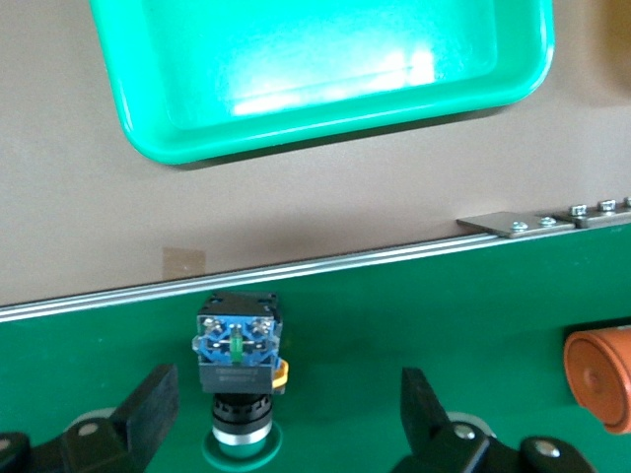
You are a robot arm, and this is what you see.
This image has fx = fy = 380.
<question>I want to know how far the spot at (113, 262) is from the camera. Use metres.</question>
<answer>Its depth is about 0.262 metres.</answer>
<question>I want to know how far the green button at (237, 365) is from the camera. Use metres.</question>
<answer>Its depth is about 0.159 metres.</answer>
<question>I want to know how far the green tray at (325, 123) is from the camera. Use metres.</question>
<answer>Its depth is about 0.221 metres.</answer>
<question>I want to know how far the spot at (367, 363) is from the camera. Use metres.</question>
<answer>Its depth is about 0.198 metres.</answer>
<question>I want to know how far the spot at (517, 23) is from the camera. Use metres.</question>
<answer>Its depth is about 0.223 metres.</answer>
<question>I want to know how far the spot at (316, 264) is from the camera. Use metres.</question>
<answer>Its depth is about 0.200 metres.</answer>
